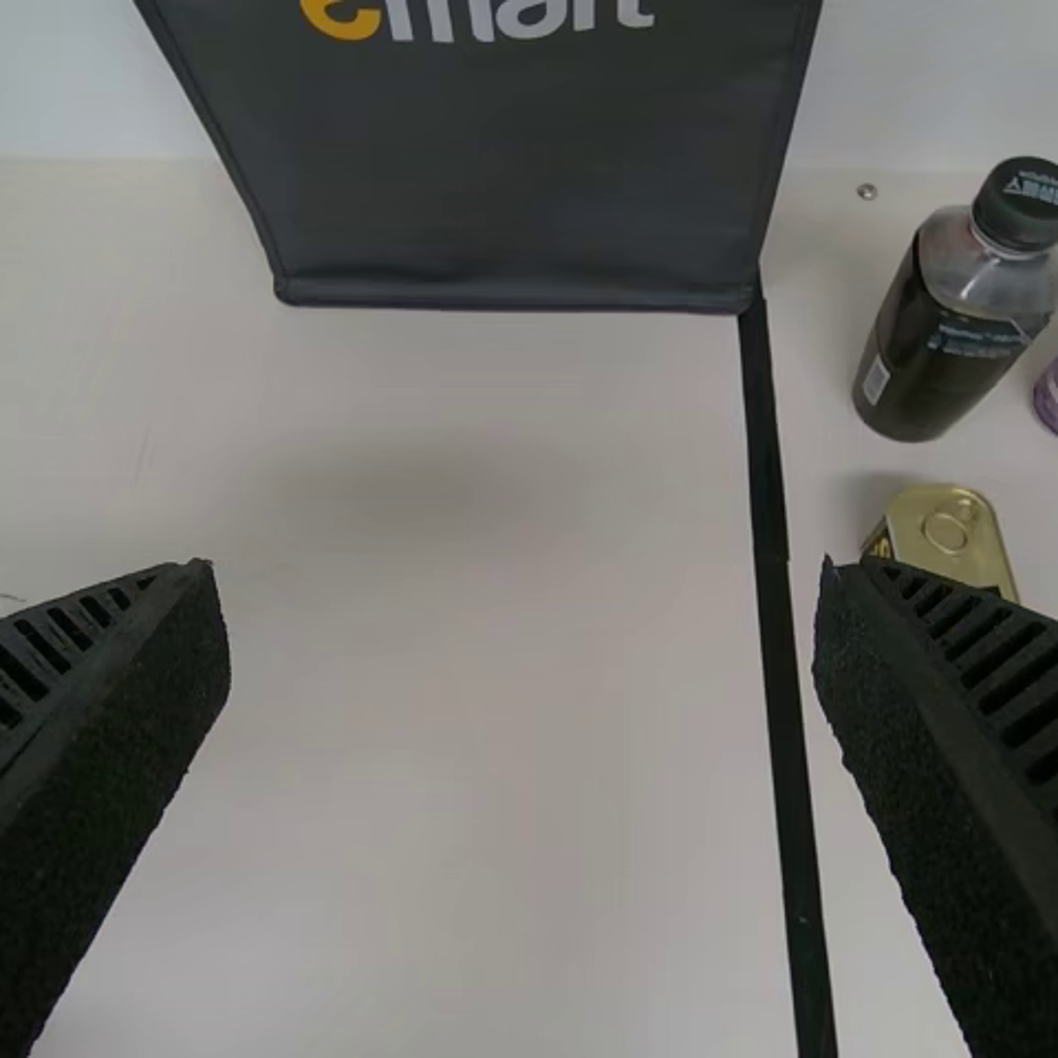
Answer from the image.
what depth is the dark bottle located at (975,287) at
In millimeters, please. Estimated at 395 mm.
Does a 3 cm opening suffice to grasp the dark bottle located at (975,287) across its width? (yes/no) no
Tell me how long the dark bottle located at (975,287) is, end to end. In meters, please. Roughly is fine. Somewhere around 0.16 m.
